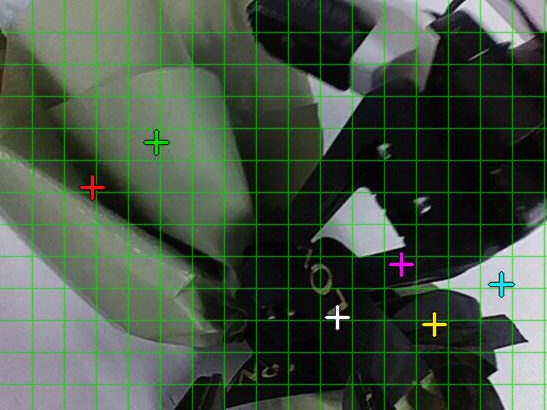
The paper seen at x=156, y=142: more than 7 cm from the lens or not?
Yes.
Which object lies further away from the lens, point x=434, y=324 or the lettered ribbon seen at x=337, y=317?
Point x=434, y=324.
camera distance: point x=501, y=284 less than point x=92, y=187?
No.
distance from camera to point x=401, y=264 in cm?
~11.9 cm.
